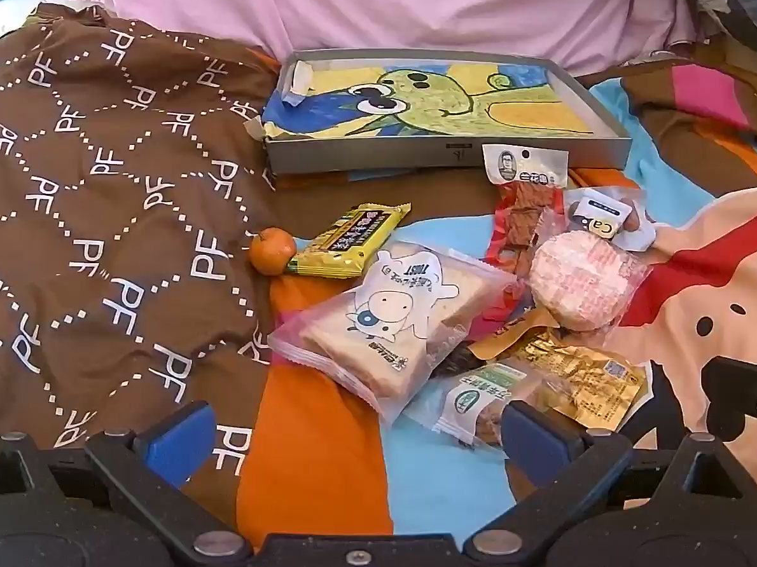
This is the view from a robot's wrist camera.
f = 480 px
<question>Pretend the robot grabs the small green-label packet and brings it to the small orange near (271, 251). Does the gripper carry it left or right in the frame?</question>
<answer>Left</answer>
<question>If the small green-label packet were slid to the small orange near (271, 251), which way would it move in the image, down or up?</question>
<answer>Up</answer>
<question>Which way must the small orange near (271, 251) move to reach the toast bag near (397, 325), left or right?</question>
<answer>Right</answer>
<question>Do you think the small orange near (271, 251) is narrow enough for the gripper fingers if they open to 57mm? (Y/N)</question>
<answer>Y</answer>
